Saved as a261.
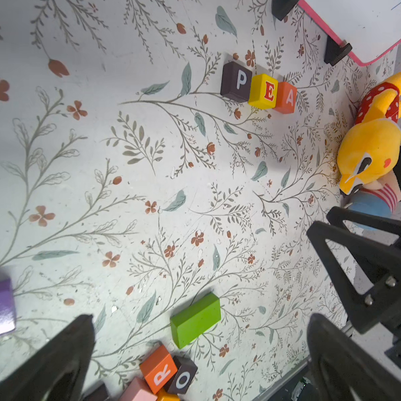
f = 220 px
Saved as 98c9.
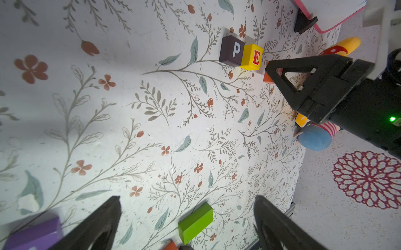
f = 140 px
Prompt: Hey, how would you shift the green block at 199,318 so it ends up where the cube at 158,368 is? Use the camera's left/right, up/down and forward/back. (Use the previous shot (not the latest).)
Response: Left by 3.9 centimeters, down by 3.6 centimeters, back by 2.3 centimeters.

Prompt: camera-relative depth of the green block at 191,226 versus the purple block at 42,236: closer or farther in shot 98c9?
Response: Farther.

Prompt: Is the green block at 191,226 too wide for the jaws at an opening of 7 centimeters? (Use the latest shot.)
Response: No.

